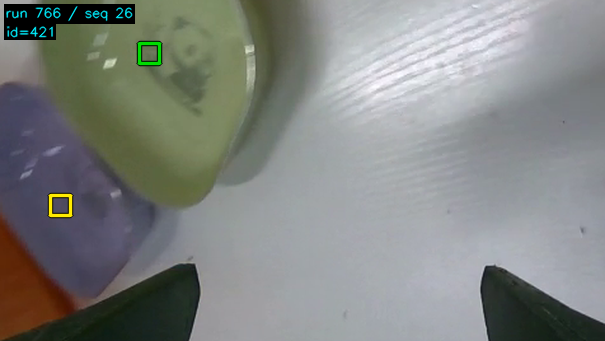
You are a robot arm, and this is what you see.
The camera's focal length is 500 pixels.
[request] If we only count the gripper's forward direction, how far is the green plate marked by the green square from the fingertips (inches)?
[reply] 7.1 in
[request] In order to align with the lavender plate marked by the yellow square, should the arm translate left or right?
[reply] Left
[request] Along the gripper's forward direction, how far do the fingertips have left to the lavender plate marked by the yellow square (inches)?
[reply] 7.1 in
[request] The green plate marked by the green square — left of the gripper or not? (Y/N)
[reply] Y
